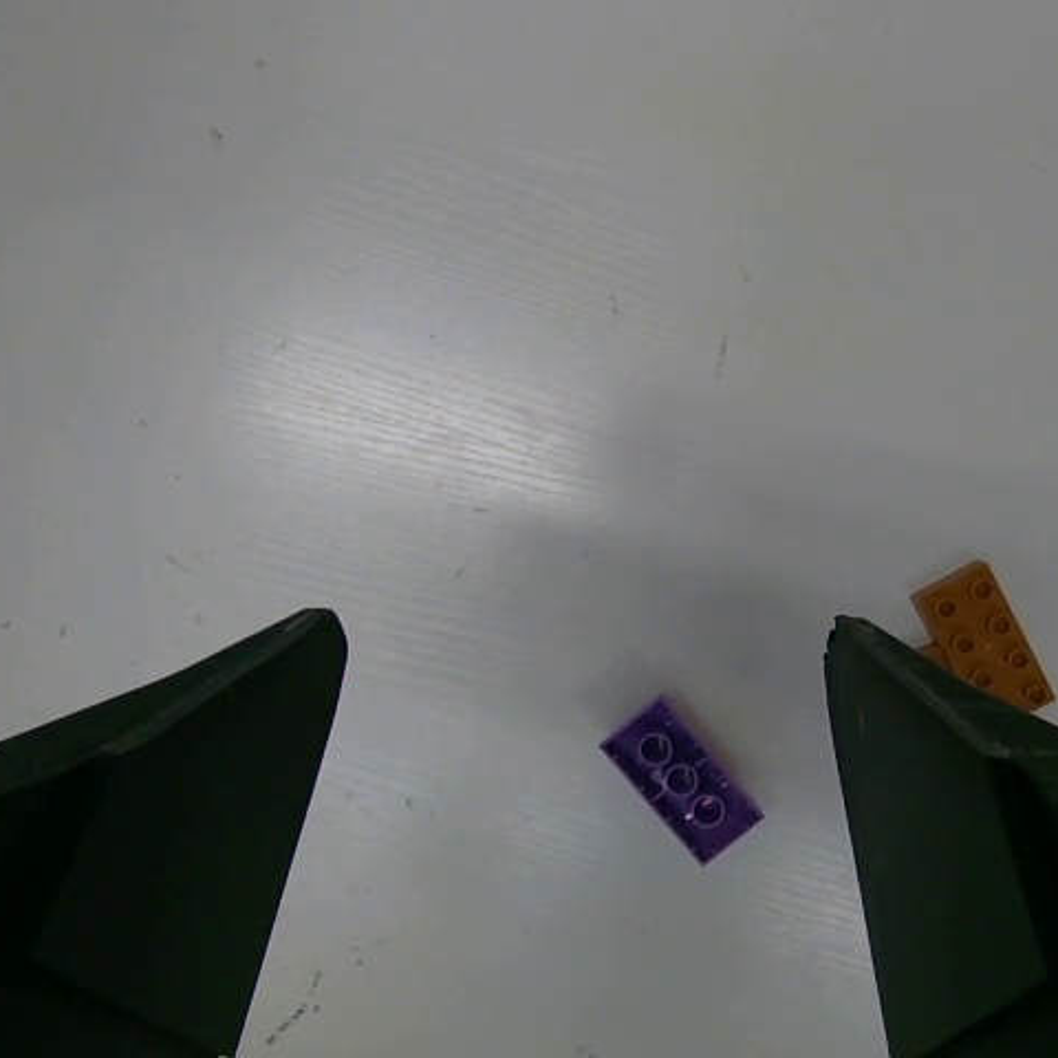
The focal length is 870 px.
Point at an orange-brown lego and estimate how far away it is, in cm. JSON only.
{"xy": [966, 611], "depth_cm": 34.0}
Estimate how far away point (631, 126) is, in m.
0.335
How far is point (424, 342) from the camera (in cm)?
34.2
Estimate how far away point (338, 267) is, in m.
0.340
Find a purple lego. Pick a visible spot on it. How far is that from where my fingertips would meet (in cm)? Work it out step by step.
Where the fingertips would meet: pixel (570, 634), depth ≈ 14.9 cm
Purple lego: pixel (653, 748), depth ≈ 33.5 cm
Forward = object depth − fingertip depth = 33.5 − 14.9 = 18.6 cm
Right of the fingertips ≈ 2.4 cm
Down from the fingertips ≈ 6.5 cm
Distance = √(forward² + right² + down²) = √(18.6² + 2.4² + 6.5²) = 19.8 cm
